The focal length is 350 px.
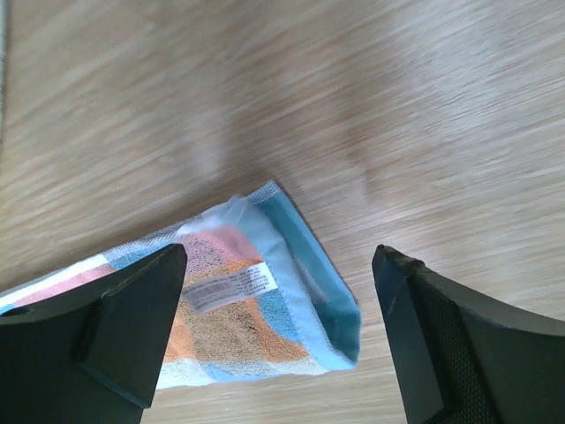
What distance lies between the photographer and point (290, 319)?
17.7 cm

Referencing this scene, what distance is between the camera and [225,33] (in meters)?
0.131

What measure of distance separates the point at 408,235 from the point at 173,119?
126 mm

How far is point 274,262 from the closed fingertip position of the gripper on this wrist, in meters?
0.017

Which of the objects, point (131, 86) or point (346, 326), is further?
point (346, 326)

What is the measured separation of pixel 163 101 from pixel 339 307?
0.146 meters

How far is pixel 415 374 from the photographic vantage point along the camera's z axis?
4.11 inches

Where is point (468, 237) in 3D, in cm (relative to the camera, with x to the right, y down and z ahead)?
(9.2, 1.3, 17.2)

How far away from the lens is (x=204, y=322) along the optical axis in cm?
20.5

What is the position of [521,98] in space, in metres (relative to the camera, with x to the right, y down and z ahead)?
(0.092, -0.044, 0.133)

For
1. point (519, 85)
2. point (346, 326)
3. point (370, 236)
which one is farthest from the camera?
point (346, 326)

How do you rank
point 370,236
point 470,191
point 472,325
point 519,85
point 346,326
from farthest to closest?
point 346,326 > point 370,236 > point 470,191 > point 519,85 > point 472,325

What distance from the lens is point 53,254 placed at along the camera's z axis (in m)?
0.214

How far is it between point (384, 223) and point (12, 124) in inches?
7.35

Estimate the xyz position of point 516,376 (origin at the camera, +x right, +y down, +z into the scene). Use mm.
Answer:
(41, 29, 60)

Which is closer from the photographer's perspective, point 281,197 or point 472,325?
point 472,325

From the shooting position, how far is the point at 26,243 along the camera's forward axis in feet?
0.691

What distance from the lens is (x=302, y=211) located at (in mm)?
174

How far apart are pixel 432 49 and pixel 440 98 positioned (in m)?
0.020

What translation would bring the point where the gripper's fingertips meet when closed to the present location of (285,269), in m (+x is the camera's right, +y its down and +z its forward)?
(0.004, 0.010, 0.016)

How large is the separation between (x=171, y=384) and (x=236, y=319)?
0.105m

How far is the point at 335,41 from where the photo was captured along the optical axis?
129 mm

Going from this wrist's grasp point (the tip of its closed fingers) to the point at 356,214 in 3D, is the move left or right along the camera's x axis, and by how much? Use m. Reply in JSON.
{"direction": "right", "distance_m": 0.039}

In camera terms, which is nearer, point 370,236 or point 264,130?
point 264,130

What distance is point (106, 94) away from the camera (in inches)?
5.92

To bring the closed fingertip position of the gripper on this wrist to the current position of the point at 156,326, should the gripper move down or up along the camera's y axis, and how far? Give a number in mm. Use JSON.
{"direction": "down", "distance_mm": 21}

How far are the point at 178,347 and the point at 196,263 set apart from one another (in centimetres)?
7.7
